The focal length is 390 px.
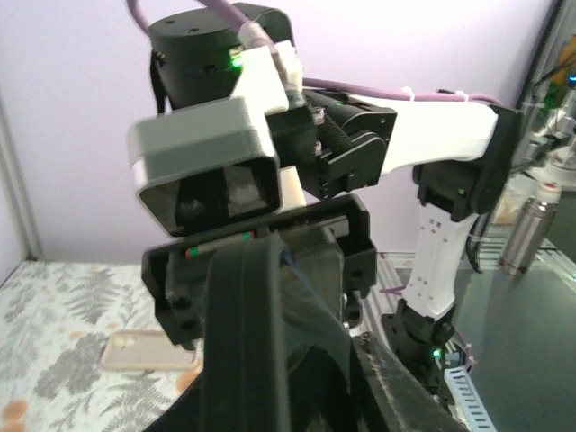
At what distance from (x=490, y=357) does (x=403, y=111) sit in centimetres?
60.3

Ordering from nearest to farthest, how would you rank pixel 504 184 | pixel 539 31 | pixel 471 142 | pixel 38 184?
pixel 471 142 < pixel 504 184 < pixel 539 31 < pixel 38 184

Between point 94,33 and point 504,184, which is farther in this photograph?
point 94,33

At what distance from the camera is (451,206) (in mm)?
469

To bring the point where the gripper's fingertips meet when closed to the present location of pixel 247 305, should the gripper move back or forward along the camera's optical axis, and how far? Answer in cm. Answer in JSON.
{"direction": "back", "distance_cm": 3.2}

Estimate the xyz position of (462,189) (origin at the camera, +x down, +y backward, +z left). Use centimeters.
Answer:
(-3.0, -44.2, -19.9)

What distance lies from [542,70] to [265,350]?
87.6cm

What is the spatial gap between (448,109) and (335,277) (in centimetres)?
25.7

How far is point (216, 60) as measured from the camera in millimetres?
187

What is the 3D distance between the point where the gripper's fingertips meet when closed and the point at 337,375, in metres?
0.015

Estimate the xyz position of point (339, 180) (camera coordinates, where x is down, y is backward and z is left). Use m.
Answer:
(-0.023, -0.254, -0.034)

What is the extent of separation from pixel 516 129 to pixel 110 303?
718mm

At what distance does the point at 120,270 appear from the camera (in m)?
0.827

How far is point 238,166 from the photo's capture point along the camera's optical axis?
5.00 inches

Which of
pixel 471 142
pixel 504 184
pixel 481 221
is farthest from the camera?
pixel 481 221

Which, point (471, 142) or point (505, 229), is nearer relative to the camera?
point (471, 142)

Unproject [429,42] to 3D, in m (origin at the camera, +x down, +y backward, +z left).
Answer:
(-0.321, -0.713, -0.263)

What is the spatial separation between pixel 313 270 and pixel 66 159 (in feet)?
2.565

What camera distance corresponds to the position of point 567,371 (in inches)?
27.31

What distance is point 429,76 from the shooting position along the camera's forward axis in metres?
0.745

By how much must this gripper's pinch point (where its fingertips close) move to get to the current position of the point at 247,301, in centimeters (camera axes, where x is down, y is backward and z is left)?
(-2.0, 3.2, 1.0)

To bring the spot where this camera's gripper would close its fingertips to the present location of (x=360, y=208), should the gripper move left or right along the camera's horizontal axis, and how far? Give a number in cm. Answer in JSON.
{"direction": "right", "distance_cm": 2.9}

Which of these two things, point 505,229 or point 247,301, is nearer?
point 247,301

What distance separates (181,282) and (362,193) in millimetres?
758

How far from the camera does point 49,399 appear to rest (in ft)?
1.876

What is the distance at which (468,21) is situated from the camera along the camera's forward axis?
0.700 meters

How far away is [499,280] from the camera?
2.984 ft
